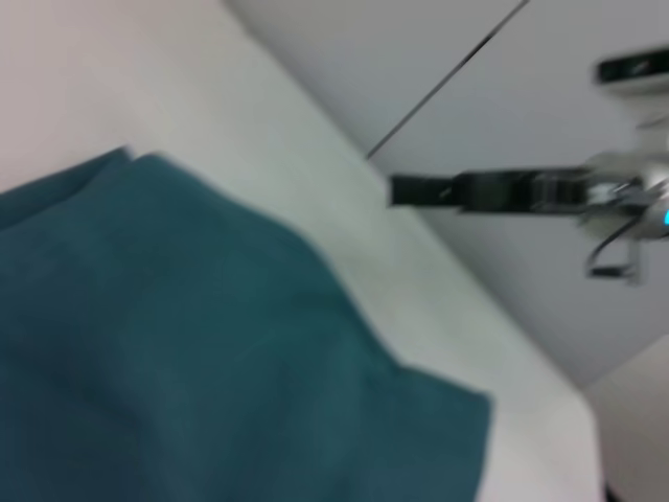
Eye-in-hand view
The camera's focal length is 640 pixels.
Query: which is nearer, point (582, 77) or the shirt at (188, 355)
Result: shirt at (188, 355)
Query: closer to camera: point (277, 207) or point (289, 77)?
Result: point (277, 207)
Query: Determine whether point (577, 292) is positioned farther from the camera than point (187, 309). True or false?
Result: True
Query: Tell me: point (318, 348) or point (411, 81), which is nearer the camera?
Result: point (318, 348)
